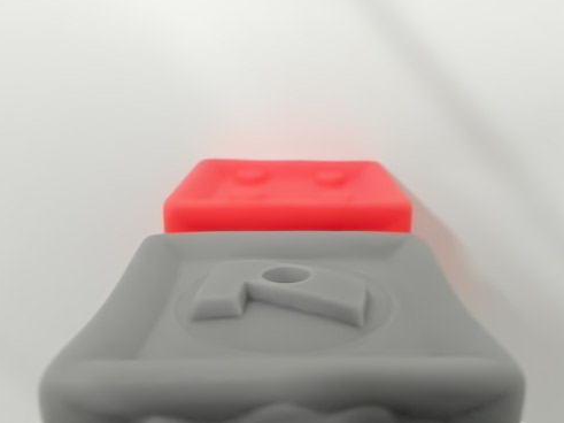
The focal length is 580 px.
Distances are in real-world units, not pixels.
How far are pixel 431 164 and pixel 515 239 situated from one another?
3.5 centimetres

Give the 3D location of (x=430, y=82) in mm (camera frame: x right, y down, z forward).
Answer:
(41, -36, 163)

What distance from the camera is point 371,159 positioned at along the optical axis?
169 mm

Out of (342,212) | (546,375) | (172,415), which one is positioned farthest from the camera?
(546,375)

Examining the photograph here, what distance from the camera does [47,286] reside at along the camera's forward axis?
181 millimetres

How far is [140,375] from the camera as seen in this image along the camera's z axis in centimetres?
6.9

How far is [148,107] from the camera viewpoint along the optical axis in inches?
6.55

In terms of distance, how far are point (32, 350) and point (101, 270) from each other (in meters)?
0.036

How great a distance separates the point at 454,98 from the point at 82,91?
104 mm

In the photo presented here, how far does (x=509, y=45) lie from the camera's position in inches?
6.29

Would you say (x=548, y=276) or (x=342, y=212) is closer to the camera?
(x=342, y=212)

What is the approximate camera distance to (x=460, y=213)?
0.566 ft

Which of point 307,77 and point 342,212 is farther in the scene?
point 307,77

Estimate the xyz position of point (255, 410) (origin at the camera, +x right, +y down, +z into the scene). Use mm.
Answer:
(-3, 23, 68)

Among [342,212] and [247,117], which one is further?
[247,117]

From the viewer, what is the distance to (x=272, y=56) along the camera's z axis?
0.531ft

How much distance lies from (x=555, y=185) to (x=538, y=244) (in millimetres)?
18

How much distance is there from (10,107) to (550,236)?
161 millimetres

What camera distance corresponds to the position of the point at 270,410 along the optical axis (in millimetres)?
68

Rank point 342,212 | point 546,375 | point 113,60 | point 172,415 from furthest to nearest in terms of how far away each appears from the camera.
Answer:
point 546,375 → point 113,60 → point 342,212 → point 172,415

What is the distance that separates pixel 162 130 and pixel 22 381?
0.095m

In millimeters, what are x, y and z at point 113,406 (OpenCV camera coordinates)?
(-20, 23, 68)

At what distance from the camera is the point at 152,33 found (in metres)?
0.161
